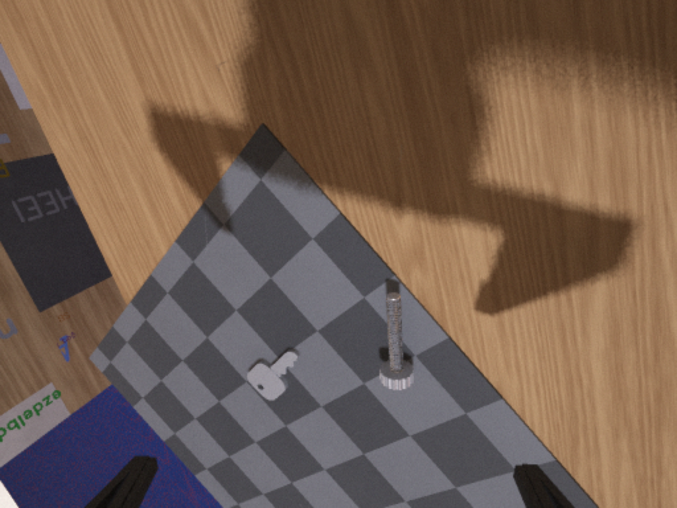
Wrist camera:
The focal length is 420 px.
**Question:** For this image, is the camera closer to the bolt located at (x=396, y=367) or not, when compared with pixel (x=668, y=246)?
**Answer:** No.

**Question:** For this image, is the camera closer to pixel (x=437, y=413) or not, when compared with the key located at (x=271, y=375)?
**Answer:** Yes.

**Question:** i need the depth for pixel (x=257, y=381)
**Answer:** Approx. 22.9 cm.

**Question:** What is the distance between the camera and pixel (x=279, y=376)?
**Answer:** Approx. 22.1 cm.

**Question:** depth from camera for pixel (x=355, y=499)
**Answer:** Approx. 23.8 cm.

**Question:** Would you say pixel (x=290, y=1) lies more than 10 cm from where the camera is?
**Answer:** Yes.

